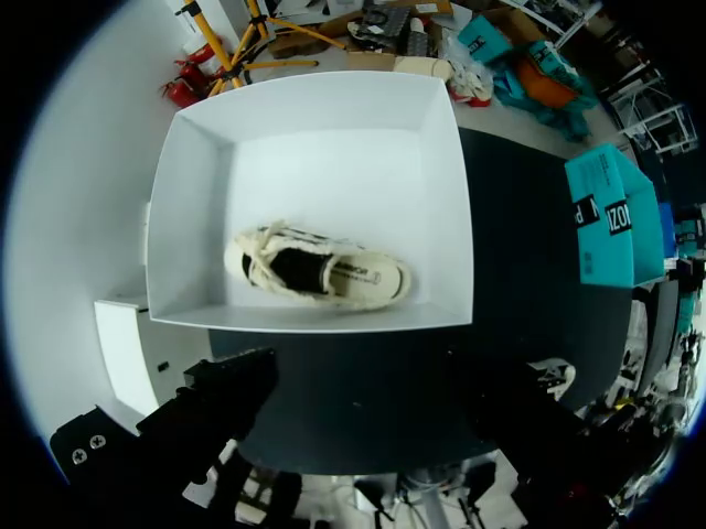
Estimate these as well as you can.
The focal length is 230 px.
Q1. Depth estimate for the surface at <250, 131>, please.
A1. 31.0 centimeters or so.

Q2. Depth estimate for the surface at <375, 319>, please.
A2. 25.4 centimeters or so.

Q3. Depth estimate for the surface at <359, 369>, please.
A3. 34.4 centimeters or so.

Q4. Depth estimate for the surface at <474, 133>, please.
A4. 34.5 centimeters or so.

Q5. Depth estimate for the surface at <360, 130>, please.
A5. 33.7 centimeters or so.

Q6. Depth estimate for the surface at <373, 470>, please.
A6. 34.7 centimeters or so.

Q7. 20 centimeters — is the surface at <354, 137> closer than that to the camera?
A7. No

